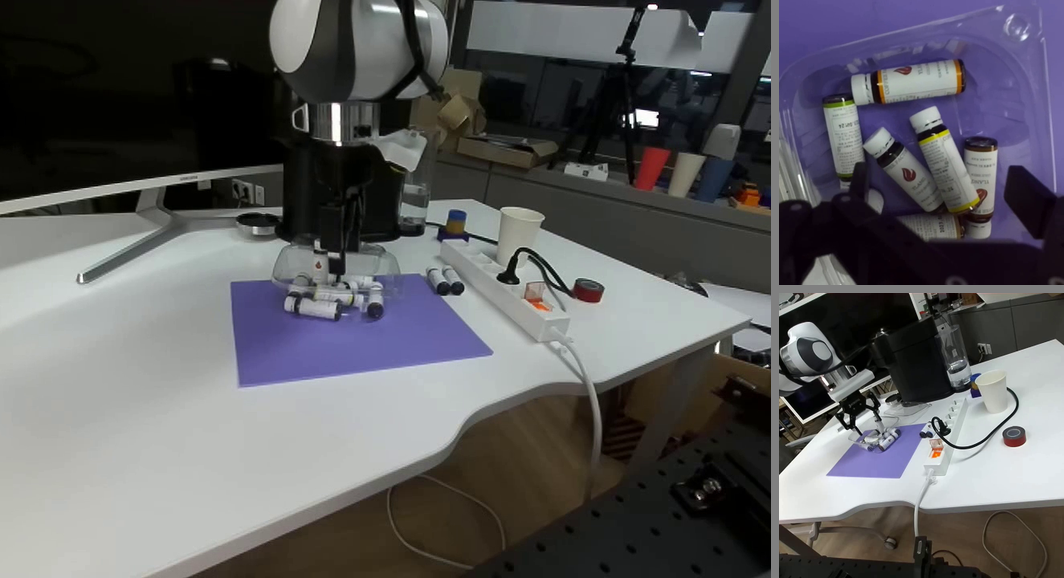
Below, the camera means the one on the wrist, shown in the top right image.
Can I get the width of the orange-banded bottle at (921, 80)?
0.9 inches

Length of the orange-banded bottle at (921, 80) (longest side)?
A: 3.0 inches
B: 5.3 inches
A: 3.0 inches

